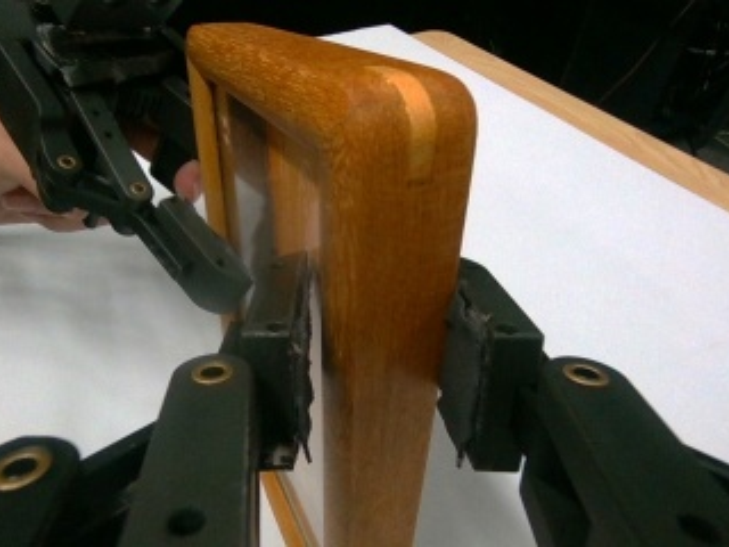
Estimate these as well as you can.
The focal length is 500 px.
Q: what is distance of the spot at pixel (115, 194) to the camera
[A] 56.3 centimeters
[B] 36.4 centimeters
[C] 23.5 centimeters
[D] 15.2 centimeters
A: D
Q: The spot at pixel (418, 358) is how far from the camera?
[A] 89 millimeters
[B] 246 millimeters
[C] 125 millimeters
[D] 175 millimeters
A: A
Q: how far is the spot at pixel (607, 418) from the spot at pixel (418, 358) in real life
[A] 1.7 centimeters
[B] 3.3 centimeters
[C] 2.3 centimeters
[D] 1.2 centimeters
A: B
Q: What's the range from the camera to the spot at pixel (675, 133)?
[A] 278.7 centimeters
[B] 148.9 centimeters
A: B
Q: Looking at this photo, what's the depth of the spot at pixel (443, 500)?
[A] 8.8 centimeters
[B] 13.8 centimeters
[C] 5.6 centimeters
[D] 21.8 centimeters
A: D
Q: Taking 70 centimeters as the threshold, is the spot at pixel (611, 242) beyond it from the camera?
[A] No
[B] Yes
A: A
